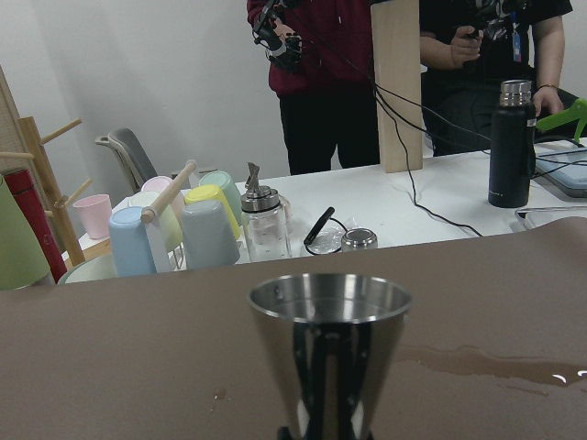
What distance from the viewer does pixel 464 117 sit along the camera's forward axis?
4.119ft

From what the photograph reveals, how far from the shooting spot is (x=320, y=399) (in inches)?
6.00

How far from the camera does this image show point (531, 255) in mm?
448

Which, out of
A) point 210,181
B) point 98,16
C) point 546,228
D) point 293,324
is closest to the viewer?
point 293,324

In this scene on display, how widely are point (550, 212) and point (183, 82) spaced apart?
6.357 ft

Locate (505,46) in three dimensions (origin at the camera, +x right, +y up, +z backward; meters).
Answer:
(0.660, 0.550, -1.326)

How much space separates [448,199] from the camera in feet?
2.894

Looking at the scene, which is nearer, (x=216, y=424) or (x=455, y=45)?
(x=216, y=424)

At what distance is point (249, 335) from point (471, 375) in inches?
7.41

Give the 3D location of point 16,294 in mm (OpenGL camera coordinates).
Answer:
(-344, -89, -526)

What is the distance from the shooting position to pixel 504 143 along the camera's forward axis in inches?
29.89

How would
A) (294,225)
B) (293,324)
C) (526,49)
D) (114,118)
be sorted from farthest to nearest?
1. (114,118)
2. (526,49)
3. (294,225)
4. (293,324)

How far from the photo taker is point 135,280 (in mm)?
515

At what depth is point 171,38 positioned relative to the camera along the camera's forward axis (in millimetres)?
2121

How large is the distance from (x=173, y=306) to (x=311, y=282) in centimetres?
29.4

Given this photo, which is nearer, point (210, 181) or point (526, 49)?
point (210, 181)

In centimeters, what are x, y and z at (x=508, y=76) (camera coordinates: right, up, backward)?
(67.0, 45.6, -132.9)

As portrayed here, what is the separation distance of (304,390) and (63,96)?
8.123ft

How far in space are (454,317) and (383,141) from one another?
0.744 metres

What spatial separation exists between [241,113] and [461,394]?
2.133 metres

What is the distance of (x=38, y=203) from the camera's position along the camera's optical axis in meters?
0.649

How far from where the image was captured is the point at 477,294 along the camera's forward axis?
0.399 m

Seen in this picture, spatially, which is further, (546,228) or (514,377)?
(546,228)
